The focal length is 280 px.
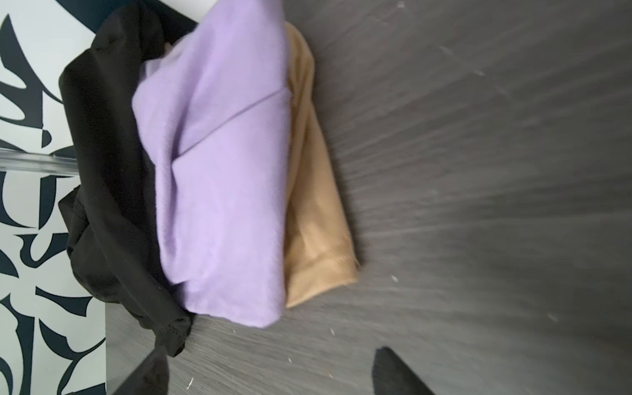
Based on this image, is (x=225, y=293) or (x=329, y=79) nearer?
(x=329, y=79)

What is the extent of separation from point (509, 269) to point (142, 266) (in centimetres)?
24.1

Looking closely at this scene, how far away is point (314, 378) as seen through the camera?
170 mm

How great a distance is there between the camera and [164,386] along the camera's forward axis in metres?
0.079

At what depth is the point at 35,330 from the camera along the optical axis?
0.510 metres

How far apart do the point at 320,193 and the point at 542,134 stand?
93 mm

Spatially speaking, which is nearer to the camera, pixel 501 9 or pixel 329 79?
pixel 501 9

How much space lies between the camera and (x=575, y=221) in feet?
0.344

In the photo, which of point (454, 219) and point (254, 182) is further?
point (254, 182)

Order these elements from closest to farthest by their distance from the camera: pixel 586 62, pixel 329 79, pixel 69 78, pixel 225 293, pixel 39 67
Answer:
pixel 586 62 < pixel 329 79 < pixel 225 293 < pixel 69 78 < pixel 39 67

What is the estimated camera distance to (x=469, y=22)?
0.126 metres

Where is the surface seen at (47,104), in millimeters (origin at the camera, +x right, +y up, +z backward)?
(-425, 138, -388)

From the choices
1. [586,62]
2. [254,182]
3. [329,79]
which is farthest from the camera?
[329,79]

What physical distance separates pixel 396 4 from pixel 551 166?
0.096 meters

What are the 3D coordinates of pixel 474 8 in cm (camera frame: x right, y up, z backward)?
(6.2, 7.1, -12.6)

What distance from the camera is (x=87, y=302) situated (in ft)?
1.924

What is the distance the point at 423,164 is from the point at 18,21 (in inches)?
16.34

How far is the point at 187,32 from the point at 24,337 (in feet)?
2.188

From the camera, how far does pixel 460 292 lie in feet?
0.407

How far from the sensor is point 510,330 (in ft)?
0.373

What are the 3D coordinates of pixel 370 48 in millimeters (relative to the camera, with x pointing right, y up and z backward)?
(27, 73, -155)

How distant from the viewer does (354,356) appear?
15.3 centimetres

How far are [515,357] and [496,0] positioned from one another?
4.91 inches
